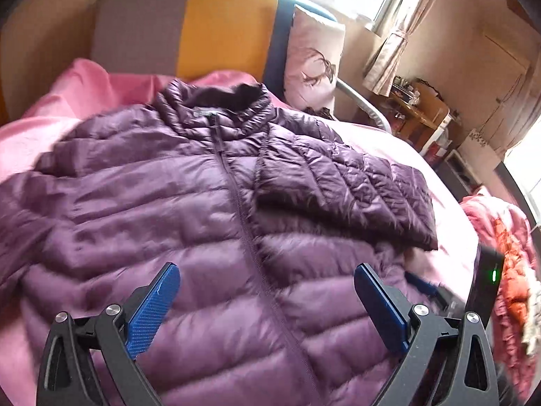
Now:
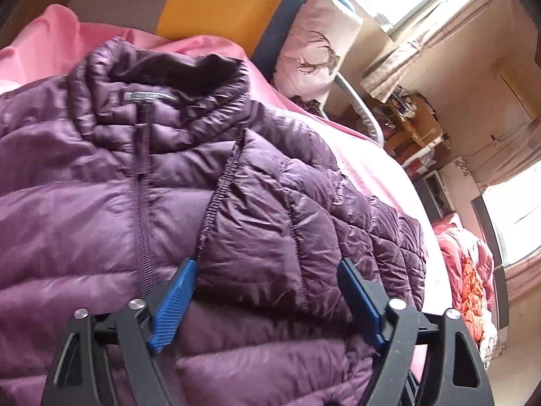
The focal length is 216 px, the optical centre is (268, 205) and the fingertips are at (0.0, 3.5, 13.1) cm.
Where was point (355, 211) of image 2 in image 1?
[349, 158]
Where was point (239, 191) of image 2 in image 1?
[273, 147]
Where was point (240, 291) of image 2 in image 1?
[284, 193]
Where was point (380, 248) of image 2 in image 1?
[375, 180]
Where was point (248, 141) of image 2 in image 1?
[271, 127]
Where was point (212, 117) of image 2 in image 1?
[254, 119]
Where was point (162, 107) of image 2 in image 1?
[222, 117]
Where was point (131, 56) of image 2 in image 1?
[188, 91]
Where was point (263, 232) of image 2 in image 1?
[290, 165]
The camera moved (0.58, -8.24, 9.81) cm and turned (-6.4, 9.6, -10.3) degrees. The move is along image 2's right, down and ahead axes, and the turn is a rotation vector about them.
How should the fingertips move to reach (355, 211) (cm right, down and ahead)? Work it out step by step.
Same point in image 1: (349, 158)
Lens distortion: small
Without the rotation = (349, 158) rotated by (6.4, -9.6, 10.3) degrees = (320, 147)
Disparity in y = 147 − 211 = -64 px
Pixels from centre = 147 − 205 = -58 px
Depth = (focal length × move down − pixels from centre × move ahead) / disparity = (216 × (-8.24) − (-58) × 9.81) / (-64) = (-1779.84 − (-568.98)) / (-64) = -1210.86 / (-64) = 18.9 cm
Right of the camera ≈ 8.1 cm
Down from the camera ≈ 0.5 cm
Offset = (right, down, depth) − fingertips = (8.1, 0.5, 18.9) − (0.0, 3.5, 13.1) = (8.1, -3.0, 5.8) cm
Between the fingers? no
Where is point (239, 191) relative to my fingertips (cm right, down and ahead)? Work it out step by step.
Same point in image 1: (273, 147)
Lens distortion: small
Without the rotation = (273, 147) rotated by (6.4, -9.6, 10.3) degrees = (249, 118)
Disparity in y = 118 − 191 = -73 px
Pixels from centre = 118 − 205 = -87 px
Depth = (focal length × move down − pixels from centre × move ahead) / disparity = (216 × (-8.24) − (-87) × 9.81) / (-73) = (-1779.84 − (-853.47)) / (-73) = -926.37 / (-73) = 12.7 cm
Right of the camera = (x − centre x) × depth / focal length = (239 − 268) × 12.7 / 216 = -1.7 cm
Down from the camera = (y − centre y) × depth / focal length = (191 − 205) × 12.7 / 216 = -0.8 cm
Offset = (right, down, depth) − fingertips = (-1.7, -0.8, 12.7) − (0.0, 3.5, 13.1) = (-1.7, -4.3, -0.4) cm
Between the fingers? no
